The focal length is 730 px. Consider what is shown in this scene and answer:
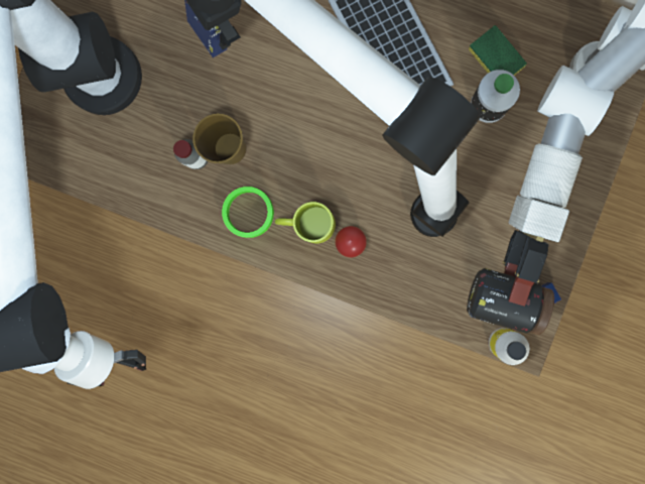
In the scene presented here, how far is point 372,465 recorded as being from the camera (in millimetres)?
2141

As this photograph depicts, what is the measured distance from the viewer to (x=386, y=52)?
1.332 meters

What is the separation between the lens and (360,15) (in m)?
1.338

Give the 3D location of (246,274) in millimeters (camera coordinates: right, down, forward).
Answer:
(-225, 97, 2184)

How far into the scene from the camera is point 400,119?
2.245 ft

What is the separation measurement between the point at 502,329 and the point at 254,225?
0.486 metres

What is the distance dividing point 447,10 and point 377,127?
0.251 metres

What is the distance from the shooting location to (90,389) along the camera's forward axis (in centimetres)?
220.8

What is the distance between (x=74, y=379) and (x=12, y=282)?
0.194 metres

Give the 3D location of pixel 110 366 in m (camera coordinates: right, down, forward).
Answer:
(-0.320, 0.188, 1.117)

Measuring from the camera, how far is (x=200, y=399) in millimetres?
2183

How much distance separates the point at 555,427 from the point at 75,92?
157.7cm

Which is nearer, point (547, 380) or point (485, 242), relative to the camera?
point (485, 242)

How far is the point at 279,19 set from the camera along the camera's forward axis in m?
0.791

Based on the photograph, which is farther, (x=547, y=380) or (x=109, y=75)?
(x=547, y=380)

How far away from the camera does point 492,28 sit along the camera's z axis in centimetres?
131.2

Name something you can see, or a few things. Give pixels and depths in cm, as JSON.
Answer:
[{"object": "cup", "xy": [219, 139], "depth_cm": 136.3}, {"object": "bottle", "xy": [495, 95], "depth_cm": 119.8}, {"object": "sponge", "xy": [497, 52], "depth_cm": 131.0}]

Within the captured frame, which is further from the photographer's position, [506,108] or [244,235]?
[244,235]
